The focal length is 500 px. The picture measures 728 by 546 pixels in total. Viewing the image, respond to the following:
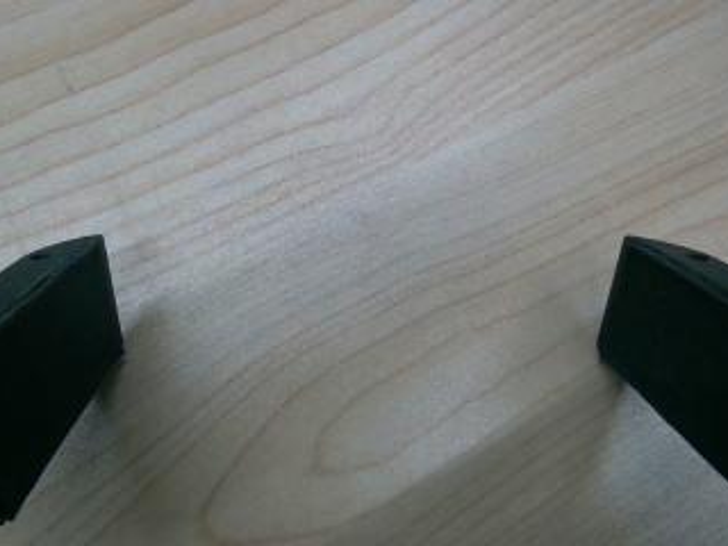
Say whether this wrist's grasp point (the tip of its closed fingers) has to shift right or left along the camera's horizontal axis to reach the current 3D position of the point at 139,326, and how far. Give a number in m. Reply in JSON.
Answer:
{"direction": "left", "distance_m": 0.046}

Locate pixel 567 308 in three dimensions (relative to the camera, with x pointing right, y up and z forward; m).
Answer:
(0.046, -0.008, 0.116)

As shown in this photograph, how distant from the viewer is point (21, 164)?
10.9 cm

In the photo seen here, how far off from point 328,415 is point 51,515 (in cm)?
5.5

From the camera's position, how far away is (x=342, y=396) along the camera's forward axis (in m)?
0.103

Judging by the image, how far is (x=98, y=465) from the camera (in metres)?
0.092

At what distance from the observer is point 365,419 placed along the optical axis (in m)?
0.102

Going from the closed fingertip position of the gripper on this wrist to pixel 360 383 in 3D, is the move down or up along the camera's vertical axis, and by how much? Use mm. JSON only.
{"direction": "down", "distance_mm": 28}

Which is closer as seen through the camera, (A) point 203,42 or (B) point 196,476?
(B) point 196,476

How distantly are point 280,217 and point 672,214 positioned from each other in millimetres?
97

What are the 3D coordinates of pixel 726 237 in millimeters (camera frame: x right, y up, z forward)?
(89, 9, 127)

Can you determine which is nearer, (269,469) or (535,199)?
(269,469)

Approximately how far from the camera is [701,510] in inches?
4.06

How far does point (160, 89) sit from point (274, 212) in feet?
0.145

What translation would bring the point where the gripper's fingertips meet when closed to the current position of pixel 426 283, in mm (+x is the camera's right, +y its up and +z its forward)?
(17, -7, 6)

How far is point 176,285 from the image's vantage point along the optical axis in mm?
107

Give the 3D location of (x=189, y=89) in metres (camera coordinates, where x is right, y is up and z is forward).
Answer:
(-0.044, 0.046, 0.122)

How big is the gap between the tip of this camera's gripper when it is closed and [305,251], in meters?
0.012

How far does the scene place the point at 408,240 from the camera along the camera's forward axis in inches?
4.61

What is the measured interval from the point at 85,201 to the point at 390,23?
0.306ft

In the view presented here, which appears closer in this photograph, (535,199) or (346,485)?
(346,485)

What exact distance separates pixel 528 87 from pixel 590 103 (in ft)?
0.056

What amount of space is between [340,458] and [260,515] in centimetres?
1.8

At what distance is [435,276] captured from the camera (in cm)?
11.5

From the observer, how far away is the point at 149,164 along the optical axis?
0.114 m
